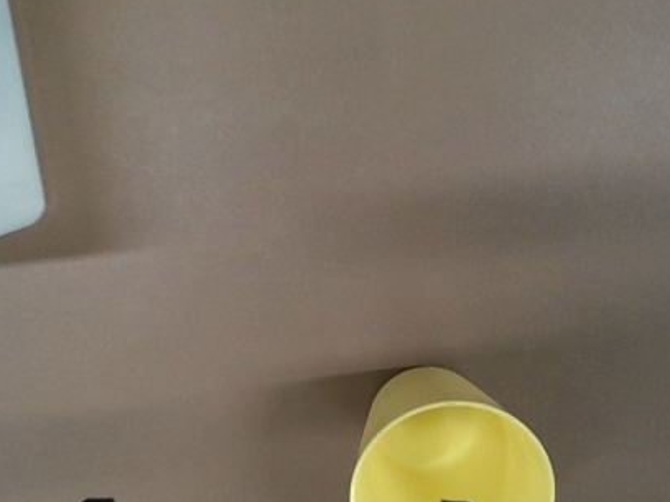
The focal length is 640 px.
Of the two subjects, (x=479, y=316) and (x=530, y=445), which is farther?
(x=479, y=316)

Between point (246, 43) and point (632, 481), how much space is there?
288 mm

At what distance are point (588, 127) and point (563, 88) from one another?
0.071 feet

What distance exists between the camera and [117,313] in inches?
12.01

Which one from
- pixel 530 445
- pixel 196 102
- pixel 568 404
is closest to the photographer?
pixel 530 445

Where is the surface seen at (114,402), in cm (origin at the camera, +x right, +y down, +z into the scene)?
(-11.0, 7.5, 30.9)

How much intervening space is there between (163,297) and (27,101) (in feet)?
0.357

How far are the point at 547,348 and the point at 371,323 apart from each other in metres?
0.088

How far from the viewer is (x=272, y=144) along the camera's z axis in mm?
299

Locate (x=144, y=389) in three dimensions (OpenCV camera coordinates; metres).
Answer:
(-0.095, 0.069, 0.309)

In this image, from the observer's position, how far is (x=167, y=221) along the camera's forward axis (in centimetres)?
30.2

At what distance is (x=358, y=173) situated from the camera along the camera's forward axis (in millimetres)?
302

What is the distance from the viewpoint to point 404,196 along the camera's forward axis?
304 mm

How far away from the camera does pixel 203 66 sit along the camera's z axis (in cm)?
29.5

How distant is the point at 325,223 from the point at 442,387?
95 millimetres

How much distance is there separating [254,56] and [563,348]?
202 millimetres

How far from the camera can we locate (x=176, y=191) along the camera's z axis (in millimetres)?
300

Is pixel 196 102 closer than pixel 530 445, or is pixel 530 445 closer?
pixel 530 445

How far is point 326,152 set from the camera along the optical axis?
0.987ft

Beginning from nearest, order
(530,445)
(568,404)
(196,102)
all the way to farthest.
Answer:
(530,445)
(196,102)
(568,404)

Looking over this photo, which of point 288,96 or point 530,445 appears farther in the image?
point 288,96

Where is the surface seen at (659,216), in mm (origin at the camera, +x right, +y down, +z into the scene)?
(154, -16, 308)

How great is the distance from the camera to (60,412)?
0.309 meters
